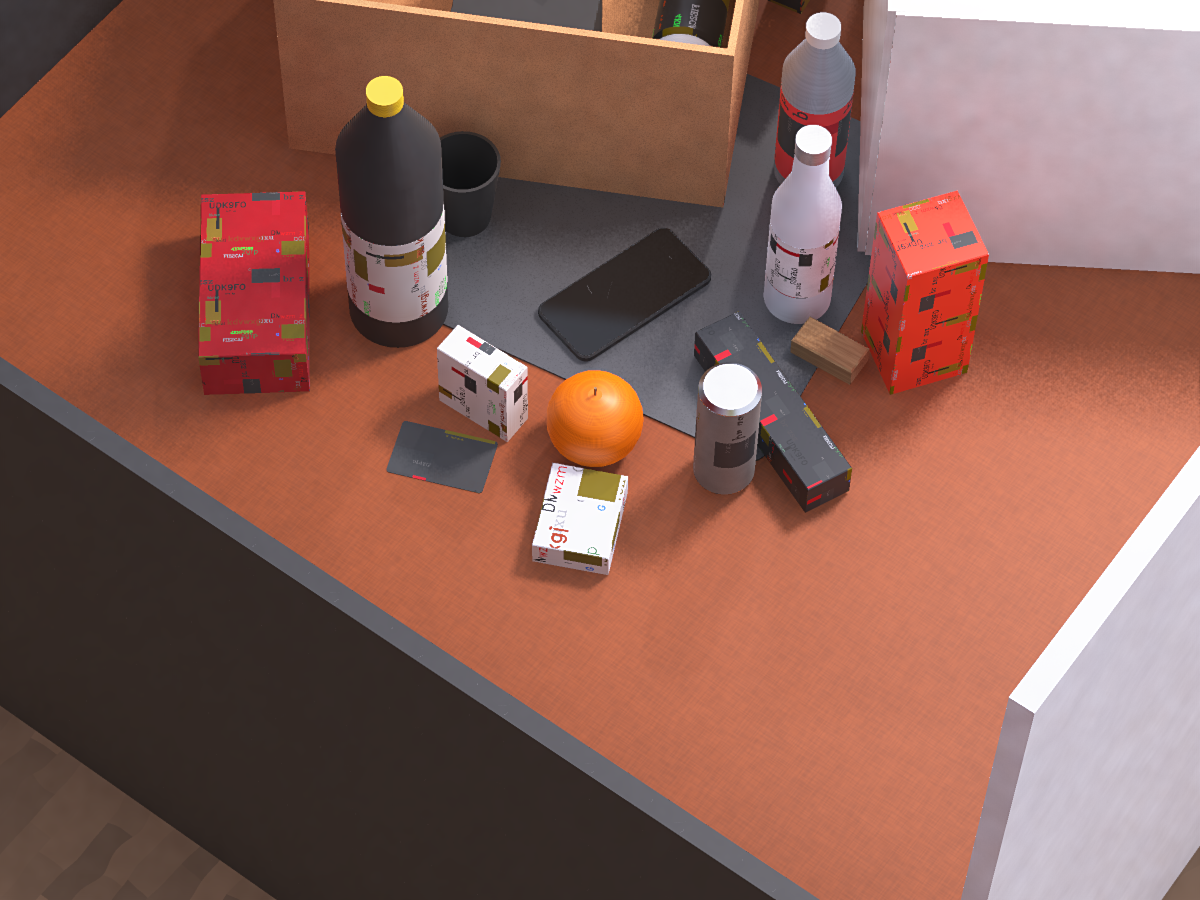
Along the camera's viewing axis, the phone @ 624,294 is 3.1m out.
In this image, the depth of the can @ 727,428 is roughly 2.9m.
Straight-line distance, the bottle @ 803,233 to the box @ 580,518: 0.3m.
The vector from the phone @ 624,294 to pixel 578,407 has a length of 0.2m.
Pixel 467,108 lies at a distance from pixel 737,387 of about 0.4m.
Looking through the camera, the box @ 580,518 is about 3.0m away.
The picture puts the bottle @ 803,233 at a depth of 3.0m.
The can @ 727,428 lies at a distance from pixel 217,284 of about 0.5m.
